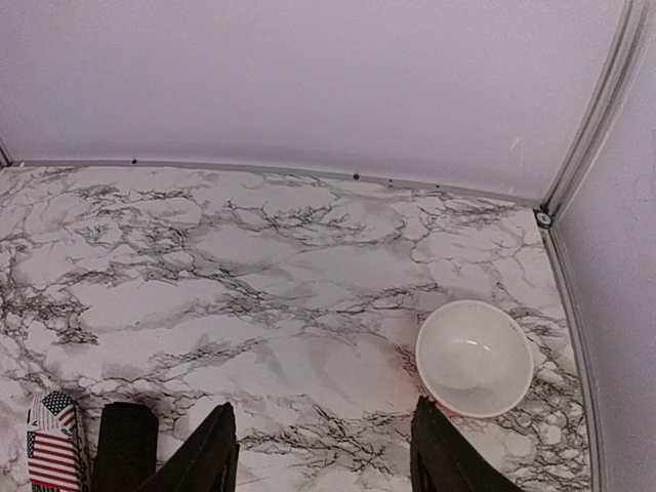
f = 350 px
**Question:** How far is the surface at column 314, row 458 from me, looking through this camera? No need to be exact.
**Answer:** 0.28 meters.

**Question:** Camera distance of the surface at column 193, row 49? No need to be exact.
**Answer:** 0.43 meters.

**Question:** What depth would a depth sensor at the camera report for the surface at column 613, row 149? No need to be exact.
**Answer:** 0.37 meters.

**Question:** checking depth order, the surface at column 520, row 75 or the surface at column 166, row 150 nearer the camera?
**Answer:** The surface at column 520, row 75.

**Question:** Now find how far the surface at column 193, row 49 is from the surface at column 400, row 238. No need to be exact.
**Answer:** 0.39 meters.

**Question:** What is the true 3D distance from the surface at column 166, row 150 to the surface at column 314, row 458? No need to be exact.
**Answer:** 0.54 meters.

